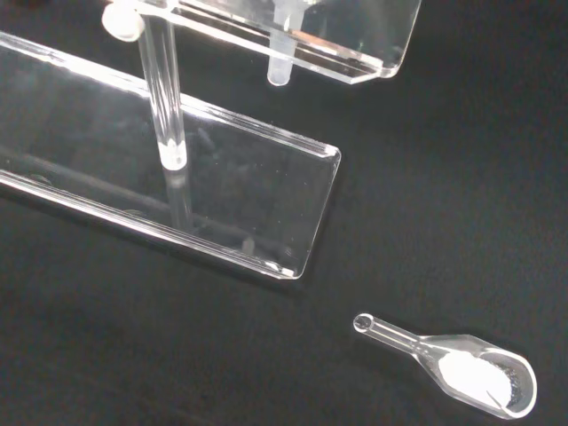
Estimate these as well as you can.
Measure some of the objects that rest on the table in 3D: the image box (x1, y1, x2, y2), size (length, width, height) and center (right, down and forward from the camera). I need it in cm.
1. clear glass weighing funnel: [353, 313, 537, 420]; [10.4, 3.2, 1.7]; [9.0, 8.3, 30.7] cm

